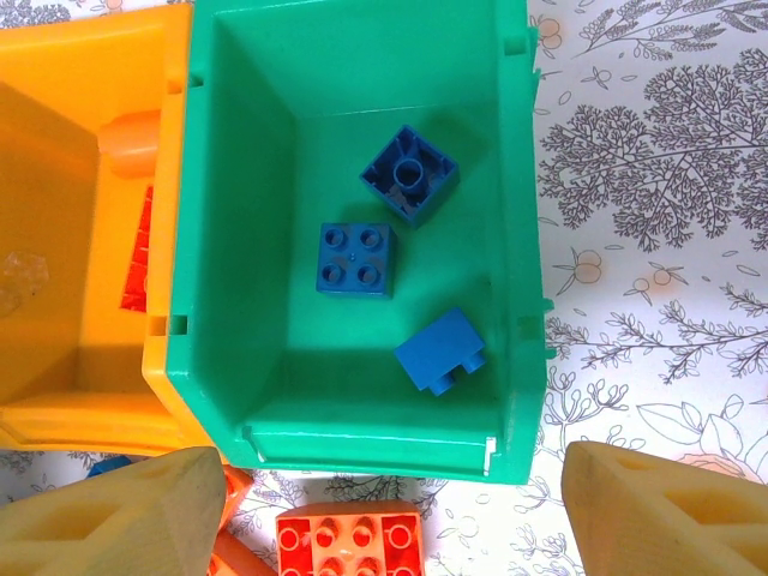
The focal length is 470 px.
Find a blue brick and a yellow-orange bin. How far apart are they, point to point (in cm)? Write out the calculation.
Blue brick: at (412, 174), depth ≈ 21.3 cm
Yellow-orange bin: at (100, 83), depth ≈ 21.1 cm
Difference in the image plane ≈ 14.8 cm
Depth difference = 21.3 - 21.1 = 0.2 cm
Distance = √(difference in the image plane² + depth difference²) = √(14.8² + 0.2²) = 14.8 cm
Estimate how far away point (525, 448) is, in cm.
15.6
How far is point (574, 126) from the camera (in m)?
0.217
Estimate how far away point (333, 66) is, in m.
0.199
